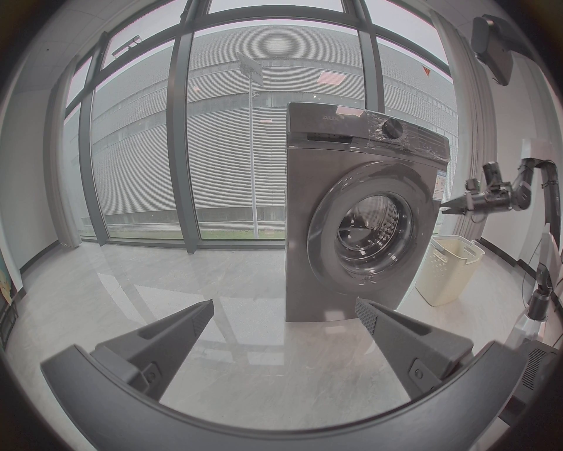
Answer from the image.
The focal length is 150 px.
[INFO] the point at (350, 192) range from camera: 0.404 meters
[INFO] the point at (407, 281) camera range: 0.535 meters
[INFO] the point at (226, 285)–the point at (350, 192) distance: 0.846 meters
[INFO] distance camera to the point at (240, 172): 1.107 meters
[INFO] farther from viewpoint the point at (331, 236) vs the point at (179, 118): The point at (179, 118)
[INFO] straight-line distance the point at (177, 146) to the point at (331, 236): 1.172 meters
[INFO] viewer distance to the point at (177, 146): 0.897 meters
